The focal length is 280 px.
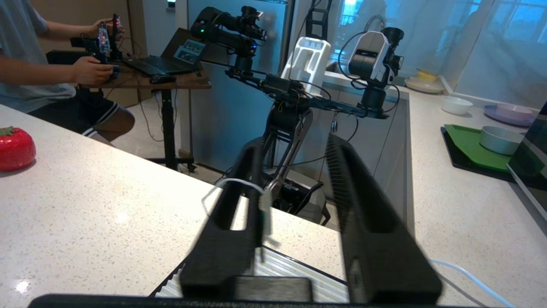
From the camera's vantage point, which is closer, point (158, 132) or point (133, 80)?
point (133, 80)

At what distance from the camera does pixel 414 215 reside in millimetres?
501

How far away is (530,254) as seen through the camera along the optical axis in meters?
0.442

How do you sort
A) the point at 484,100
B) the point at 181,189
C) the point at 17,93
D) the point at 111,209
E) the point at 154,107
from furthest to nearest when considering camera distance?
1. the point at 154,107
2. the point at 484,100
3. the point at 17,93
4. the point at 181,189
5. the point at 111,209

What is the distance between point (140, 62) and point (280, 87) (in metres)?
0.793

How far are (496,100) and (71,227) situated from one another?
1545 mm

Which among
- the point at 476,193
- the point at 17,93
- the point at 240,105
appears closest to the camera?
the point at 476,193

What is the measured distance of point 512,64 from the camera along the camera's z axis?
44.89 inches

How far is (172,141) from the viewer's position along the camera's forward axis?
1.519 meters

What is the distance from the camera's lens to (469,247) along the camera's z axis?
44.2cm

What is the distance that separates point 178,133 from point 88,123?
30.34 inches

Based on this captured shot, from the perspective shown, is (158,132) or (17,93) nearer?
(17,93)

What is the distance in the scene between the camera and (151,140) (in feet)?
7.334

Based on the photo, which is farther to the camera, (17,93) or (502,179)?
(17,93)

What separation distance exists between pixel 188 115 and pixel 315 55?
1.016 meters

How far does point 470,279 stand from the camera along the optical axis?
39.0 centimetres

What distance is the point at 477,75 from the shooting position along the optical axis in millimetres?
1198

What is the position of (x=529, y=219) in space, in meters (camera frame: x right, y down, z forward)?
(0.483, 0.126, 0.520)

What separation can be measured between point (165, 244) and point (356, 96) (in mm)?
1205

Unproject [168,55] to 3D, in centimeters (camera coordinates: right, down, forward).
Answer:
(-55.5, -50.7, 141.0)

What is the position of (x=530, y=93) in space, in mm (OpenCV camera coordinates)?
(1076, -256, 1155)

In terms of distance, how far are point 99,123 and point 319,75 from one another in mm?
1057

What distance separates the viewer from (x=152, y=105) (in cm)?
278.5
